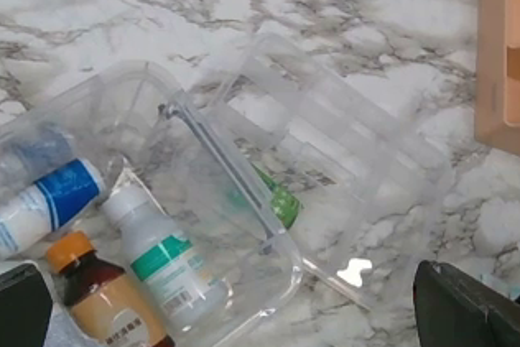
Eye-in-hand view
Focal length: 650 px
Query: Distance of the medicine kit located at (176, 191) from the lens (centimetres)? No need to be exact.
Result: approximately 48 centimetres
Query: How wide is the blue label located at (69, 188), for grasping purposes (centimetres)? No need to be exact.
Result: approximately 3 centimetres
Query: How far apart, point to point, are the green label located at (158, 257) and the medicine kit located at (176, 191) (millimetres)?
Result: approximately 78 millimetres
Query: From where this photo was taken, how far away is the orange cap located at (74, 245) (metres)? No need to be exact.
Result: approximately 0.41 metres
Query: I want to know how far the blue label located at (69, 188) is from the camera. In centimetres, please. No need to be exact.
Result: approximately 42 centimetres
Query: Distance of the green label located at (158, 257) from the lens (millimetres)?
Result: approximately 419 millimetres
